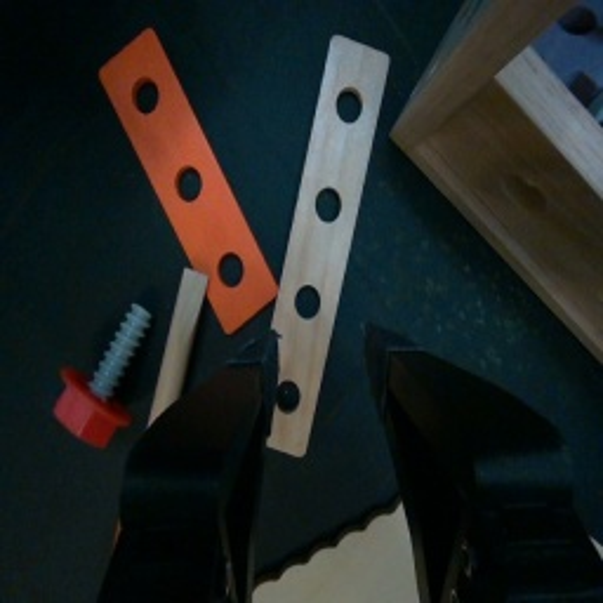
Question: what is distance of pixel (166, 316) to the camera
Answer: 19.8 centimetres

